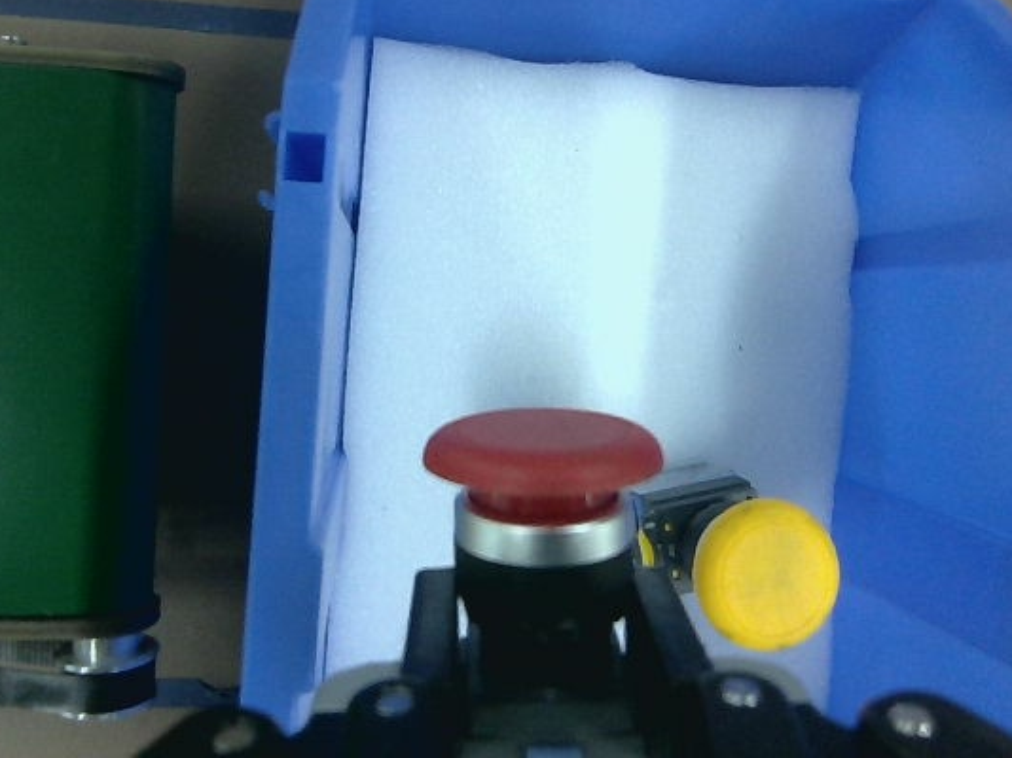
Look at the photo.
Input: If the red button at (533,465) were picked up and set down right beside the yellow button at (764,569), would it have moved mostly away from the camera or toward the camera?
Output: away from the camera
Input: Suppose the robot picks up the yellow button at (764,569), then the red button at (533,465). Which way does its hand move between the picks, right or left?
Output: left
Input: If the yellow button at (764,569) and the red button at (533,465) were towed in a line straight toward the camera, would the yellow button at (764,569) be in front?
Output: no
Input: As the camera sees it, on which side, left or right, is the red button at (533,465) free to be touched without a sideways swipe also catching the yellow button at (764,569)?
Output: left
